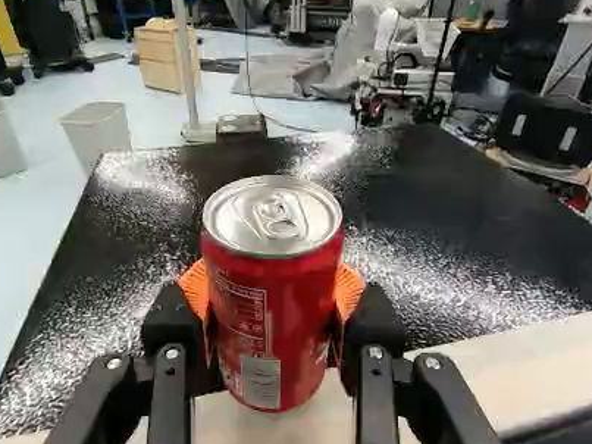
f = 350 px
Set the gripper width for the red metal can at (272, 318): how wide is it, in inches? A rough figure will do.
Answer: 2 in
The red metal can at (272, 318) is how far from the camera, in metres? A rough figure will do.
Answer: 0.14 m
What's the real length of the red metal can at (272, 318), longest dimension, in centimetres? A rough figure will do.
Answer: 11 cm
